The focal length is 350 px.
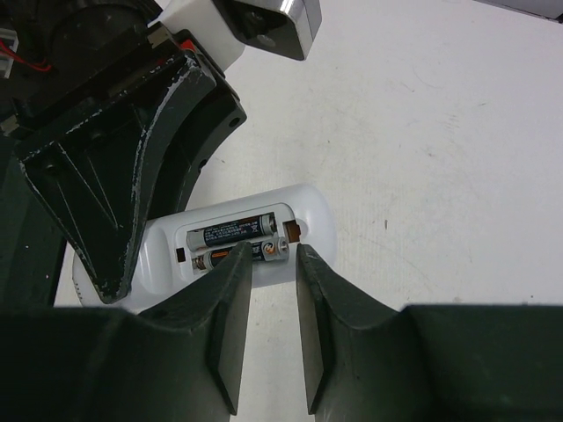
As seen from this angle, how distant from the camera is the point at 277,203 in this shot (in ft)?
0.53

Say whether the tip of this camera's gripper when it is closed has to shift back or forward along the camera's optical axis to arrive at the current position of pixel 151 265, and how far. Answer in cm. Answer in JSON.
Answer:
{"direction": "forward", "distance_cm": 2.0}

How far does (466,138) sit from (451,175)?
0.220ft

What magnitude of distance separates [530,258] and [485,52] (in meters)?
0.32

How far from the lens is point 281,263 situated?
15.8cm

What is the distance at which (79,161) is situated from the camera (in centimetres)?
16.3

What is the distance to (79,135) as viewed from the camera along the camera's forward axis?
0.16 meters

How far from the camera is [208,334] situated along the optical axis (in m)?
0.07

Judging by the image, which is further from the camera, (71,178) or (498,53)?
(498,53)

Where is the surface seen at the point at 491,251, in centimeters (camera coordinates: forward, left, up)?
(44.8, -27.6, -5.4)

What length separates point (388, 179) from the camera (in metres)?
0.44

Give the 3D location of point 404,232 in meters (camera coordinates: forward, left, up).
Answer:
(0.424, -0.153, -0.028)

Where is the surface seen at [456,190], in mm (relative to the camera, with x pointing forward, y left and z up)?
(458, -235, 26)

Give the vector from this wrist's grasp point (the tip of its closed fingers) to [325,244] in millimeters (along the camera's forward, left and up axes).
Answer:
(11, -24, 3)

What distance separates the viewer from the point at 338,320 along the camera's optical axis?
0.07 metres

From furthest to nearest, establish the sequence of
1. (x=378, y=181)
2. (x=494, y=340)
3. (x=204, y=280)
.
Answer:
1. (x=378, y=181)
2. (x=204, y=280)
3. (x=494, y=340)

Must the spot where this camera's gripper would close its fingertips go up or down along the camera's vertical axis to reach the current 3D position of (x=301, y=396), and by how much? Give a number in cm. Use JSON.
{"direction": "down", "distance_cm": 17.1}

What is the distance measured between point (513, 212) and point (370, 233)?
0.728 feet

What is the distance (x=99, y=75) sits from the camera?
6.04 inches

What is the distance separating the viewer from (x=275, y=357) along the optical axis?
0.35 m

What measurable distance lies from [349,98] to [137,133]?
0.35m

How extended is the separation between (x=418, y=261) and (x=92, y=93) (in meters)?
0.38

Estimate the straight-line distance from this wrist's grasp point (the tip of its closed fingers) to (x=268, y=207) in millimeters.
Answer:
23

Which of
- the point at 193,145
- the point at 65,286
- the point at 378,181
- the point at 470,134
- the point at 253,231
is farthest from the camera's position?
the point at 470,134

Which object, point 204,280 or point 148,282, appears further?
point 148,282

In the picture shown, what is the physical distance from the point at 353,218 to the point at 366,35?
0.27 metres

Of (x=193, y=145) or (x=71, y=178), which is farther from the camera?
(x=193, y=145)
